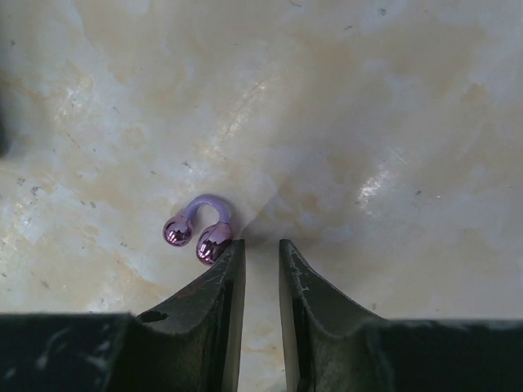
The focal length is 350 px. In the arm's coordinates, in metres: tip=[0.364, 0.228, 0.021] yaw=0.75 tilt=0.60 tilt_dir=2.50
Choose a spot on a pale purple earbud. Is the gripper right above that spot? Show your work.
Pale purple earbud: at (214, 241)
Spot straight below the gripper: (263, 243)
Offset right in the picture ≈ -0.019 m
Offset up in the picture ≈ 0.004 m
Picture right, in the arm's axes = (cos(yaw), sin(yaw)) = (cos(0.75), sin(0.75)) = (0.732, 0.682)
Picture up, in the arm's axes = (-sin(yaw), cos(yaw)) = (-0.682, 0.732)
Move = offset right · picture right + offset up · picture up = -0.019 · (0.732, 0.682) + 0.004 · (-0.682, 0.732) = (-0.017, -0.010) m
Target = tip + move = (0.364, 0.228) + (-0.017, -0.010) = (0.347, 0.218) m
Length of the move = √((-0.017)² + (-0.010)²) = 0.01972 m
Lined up (within 0.02 m)? 0.01972 < 0.02, so yes
